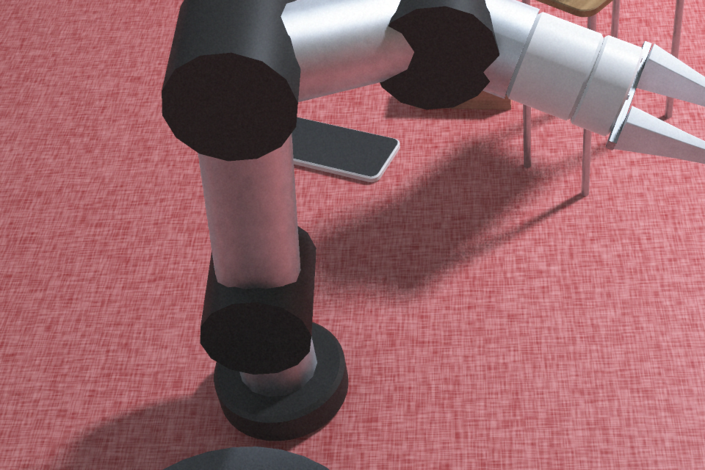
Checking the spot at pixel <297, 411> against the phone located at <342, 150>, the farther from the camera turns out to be the phone located at <342, 150>.
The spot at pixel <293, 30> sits 754mm from the camera.
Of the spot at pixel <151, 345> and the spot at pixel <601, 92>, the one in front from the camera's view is the spot at pixel <601, 92>.
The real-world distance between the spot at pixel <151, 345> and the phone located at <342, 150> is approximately 314mm.
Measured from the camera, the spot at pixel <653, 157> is 1188mm away.
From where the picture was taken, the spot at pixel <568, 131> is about 1234mm away.
